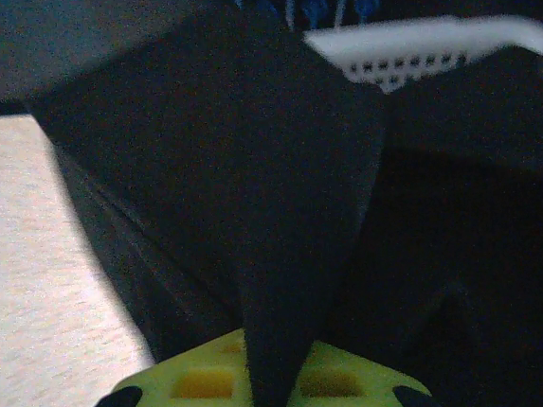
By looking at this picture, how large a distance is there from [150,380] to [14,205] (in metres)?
0.33

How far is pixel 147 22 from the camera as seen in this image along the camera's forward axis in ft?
0.87

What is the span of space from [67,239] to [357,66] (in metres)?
0.27

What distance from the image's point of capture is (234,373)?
0.07 meters

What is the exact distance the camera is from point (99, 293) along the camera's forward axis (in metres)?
0.30

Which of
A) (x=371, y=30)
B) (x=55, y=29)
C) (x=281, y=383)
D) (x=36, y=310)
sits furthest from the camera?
(x=36, y=310)

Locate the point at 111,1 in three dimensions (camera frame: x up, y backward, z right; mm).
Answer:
(136, -246, -108)

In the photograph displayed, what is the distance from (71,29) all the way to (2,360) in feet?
0.86

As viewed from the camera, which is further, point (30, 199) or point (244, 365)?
point (30, 199)

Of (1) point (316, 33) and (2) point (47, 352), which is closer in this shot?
(1) point (316, 33)

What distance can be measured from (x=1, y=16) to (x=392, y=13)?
0.893 ft

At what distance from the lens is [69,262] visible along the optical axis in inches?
11.96

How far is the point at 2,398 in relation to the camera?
0.903ft

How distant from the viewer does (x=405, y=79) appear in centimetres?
25.5

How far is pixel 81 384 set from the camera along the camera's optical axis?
0.28 metres

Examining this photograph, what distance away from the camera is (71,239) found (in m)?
0.31

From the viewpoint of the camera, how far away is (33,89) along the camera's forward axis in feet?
1.06

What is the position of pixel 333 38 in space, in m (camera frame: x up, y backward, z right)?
(0.101, -0.229, 0.038)

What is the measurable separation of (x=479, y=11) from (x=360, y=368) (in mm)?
291

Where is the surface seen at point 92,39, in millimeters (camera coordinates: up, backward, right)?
(124, -275, -135)

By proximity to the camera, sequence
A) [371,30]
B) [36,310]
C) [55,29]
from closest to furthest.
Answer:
[371,30]
[55,29]
[36,310]

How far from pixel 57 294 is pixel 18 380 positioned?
69 millimetres
